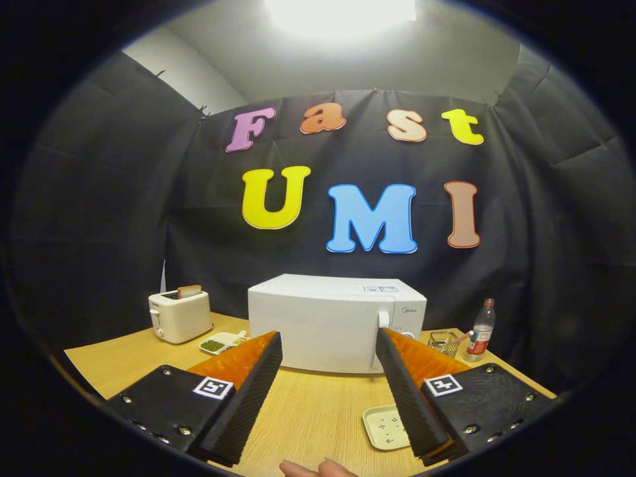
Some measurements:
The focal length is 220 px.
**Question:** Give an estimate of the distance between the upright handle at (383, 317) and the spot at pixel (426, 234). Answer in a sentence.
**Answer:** The distance is about 46.9 centimetres.

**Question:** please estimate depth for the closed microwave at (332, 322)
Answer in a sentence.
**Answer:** It's about 42.1 centimetres away.

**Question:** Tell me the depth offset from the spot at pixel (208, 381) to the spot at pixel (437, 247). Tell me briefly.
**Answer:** Around 64.2 centimetres deeper.

